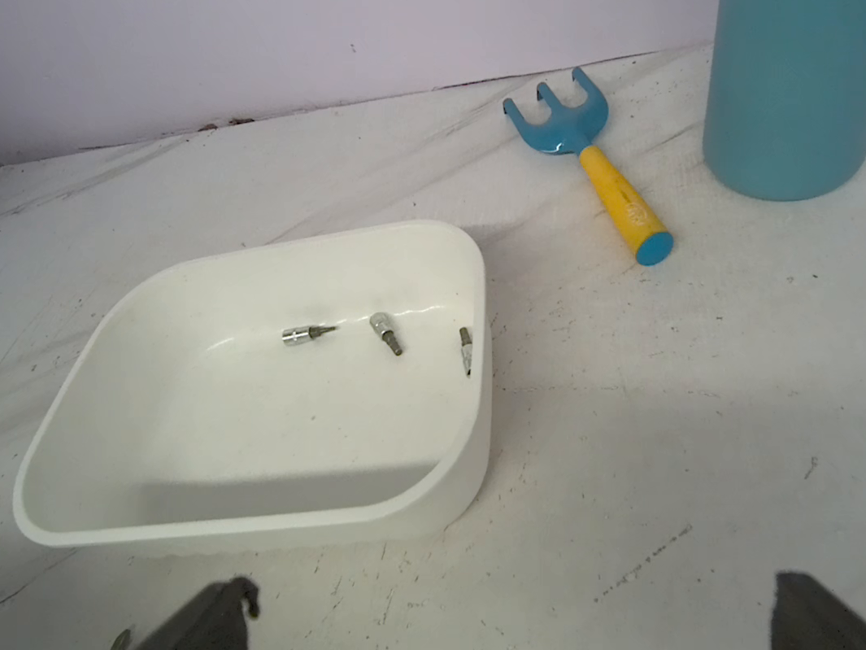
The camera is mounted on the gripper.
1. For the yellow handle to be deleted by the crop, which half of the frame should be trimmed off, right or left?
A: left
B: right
B: right
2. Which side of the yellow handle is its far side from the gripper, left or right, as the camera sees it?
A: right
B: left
A: right
